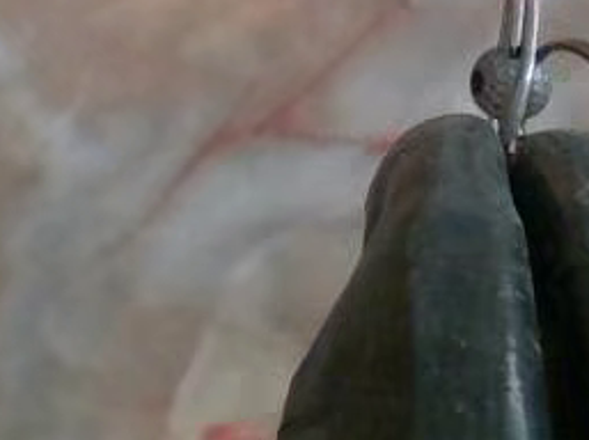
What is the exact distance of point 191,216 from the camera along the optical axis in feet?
0.695

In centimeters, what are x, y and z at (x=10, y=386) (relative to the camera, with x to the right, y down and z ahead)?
(-6.2, 3.6, 22.0)

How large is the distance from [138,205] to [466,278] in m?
0.148

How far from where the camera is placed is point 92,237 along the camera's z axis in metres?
0.204

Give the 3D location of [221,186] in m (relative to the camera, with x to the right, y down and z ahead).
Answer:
(-0.016, -0.008, 0.211)

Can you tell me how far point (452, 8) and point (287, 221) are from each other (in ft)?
0.210

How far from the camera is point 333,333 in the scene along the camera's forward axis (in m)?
0.066

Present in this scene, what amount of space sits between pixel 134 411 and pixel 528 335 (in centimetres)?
19.0

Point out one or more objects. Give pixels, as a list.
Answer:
- thin metal key ring [523, 37]

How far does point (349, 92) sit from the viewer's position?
0.210 metres

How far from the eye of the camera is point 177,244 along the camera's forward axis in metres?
0.215

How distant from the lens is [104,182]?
198 mm

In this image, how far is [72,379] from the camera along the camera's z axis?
0.226 m

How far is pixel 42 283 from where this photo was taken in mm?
207
